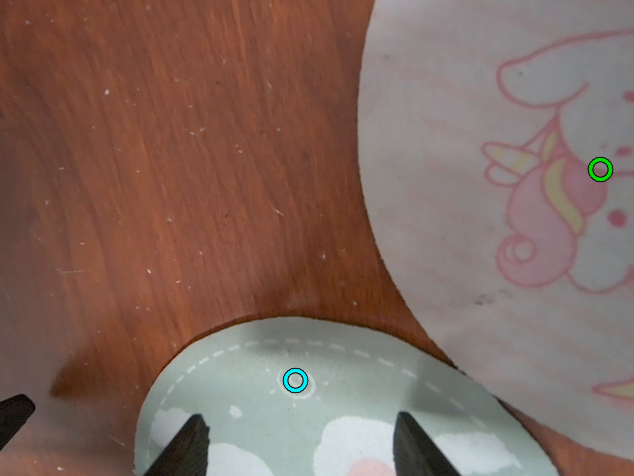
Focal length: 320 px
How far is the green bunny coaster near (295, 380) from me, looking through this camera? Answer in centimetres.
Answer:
11.8 centimeters
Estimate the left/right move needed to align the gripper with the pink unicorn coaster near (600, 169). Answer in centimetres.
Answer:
right 7.2 centimeters
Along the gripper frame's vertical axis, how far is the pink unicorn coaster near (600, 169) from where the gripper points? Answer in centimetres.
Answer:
up 7.0 centimeters
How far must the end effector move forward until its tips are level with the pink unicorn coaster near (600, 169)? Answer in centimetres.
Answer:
1.6 centimeters
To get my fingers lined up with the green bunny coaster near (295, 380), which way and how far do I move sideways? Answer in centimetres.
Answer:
left 0.4 centimeters
